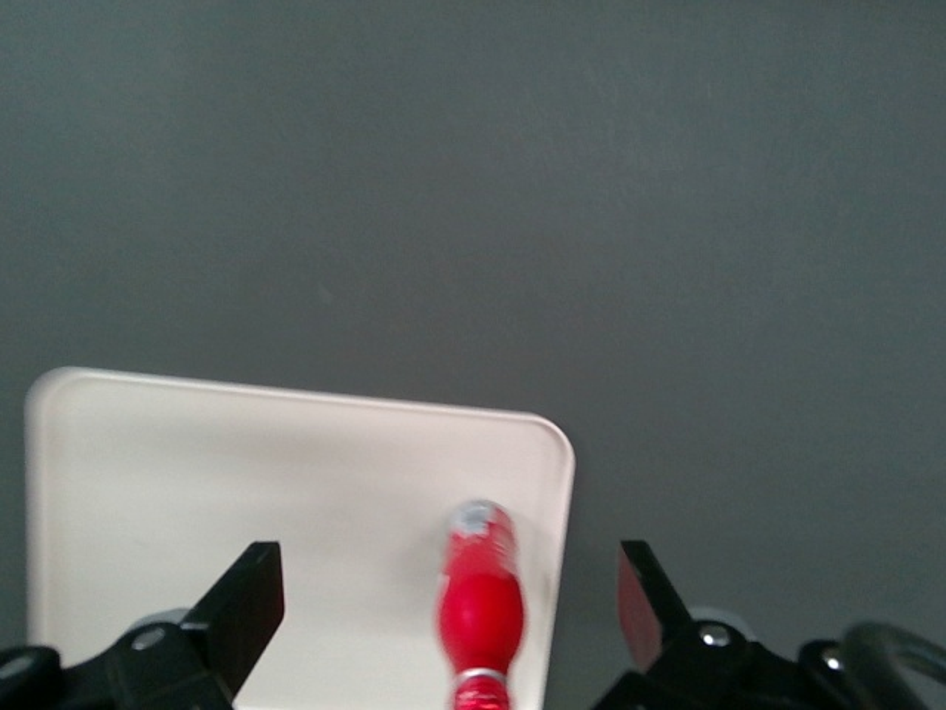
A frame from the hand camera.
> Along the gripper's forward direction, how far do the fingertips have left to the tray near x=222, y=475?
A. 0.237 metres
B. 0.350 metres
A. 0.237 metres
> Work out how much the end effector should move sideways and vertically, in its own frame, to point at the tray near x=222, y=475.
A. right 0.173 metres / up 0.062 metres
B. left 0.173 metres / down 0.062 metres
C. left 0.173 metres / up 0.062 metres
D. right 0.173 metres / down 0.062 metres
B. left 0.173 metres / down 0.062 metres
